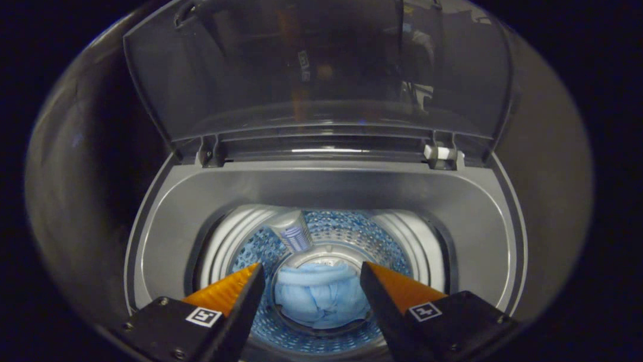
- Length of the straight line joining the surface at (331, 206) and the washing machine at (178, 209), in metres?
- Approx. 0.158 metres
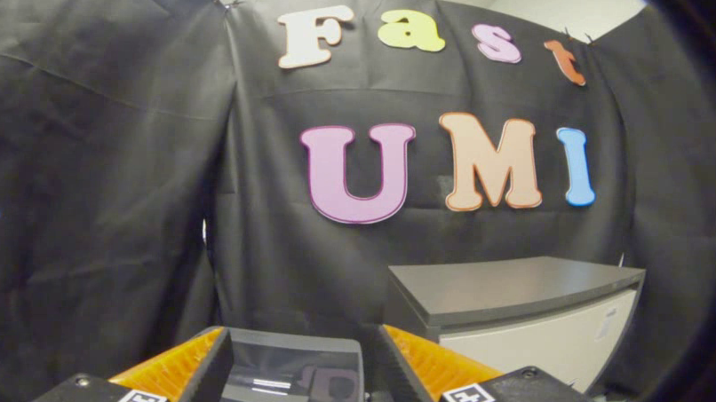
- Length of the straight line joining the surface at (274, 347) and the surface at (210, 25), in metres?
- Approx. 1.017 metres
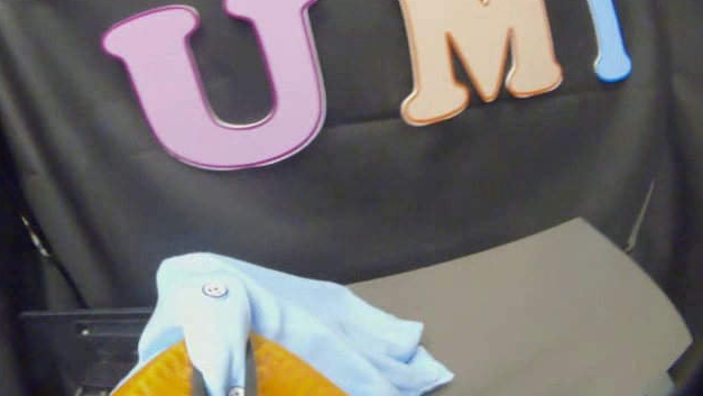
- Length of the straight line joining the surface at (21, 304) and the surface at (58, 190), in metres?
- Approx. 0.257 metres
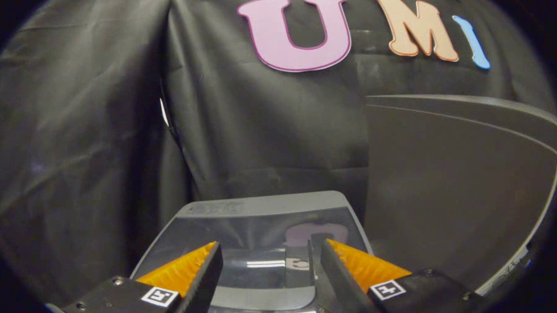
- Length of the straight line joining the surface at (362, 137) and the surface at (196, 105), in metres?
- Approx. 0.459 metres
